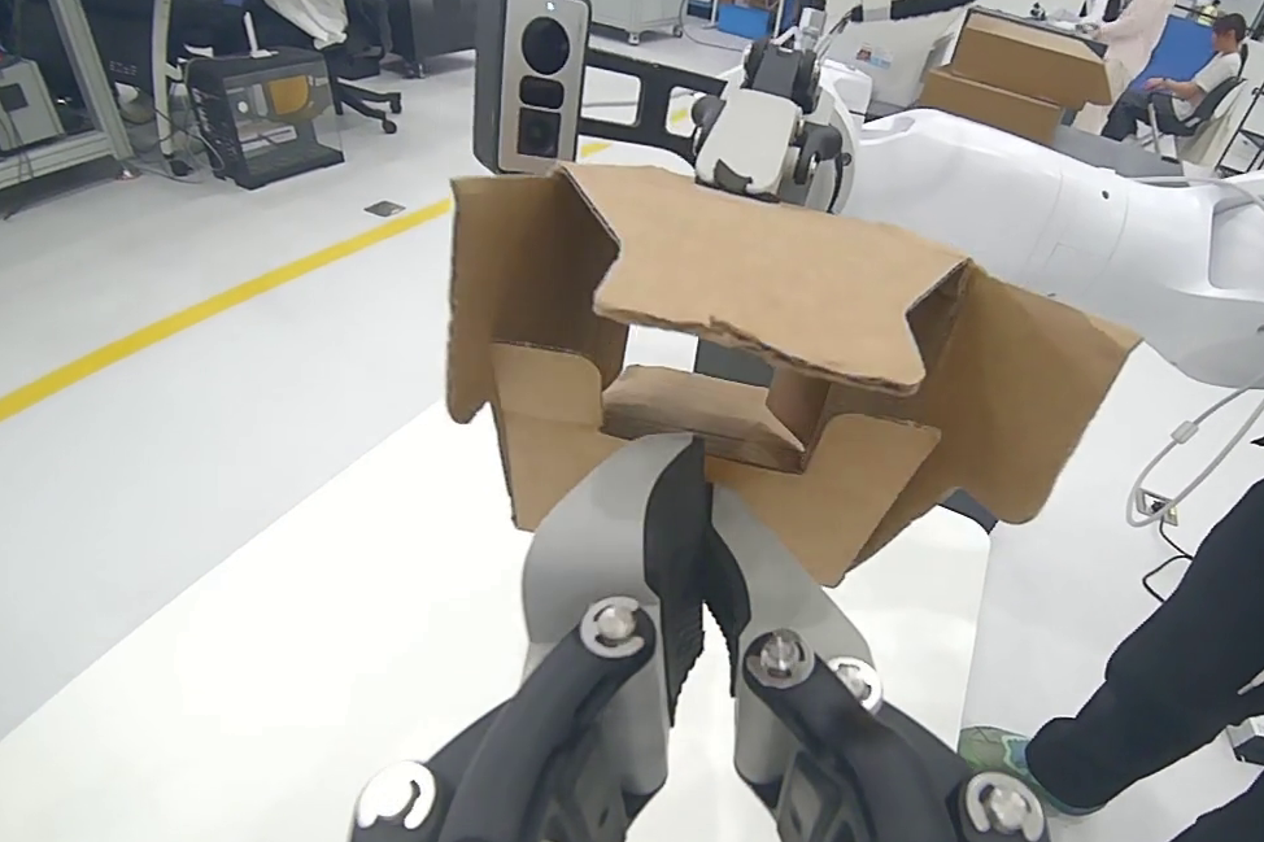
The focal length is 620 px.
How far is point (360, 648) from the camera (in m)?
0.47
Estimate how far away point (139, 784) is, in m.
0.38
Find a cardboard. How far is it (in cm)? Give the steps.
Position in the image: (981, 103)
Opposite edges: (922, 85), (1058, 125)
Apparent size = √((1058 − 922)² + (125 − 85)²) = 142 px
Physical size ≈ 21.5 cm
Distance from the camera = focal length × physical size / apparent size = 620 × 21.5 / 142 = 93.9 cm
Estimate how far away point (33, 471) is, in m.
1.33
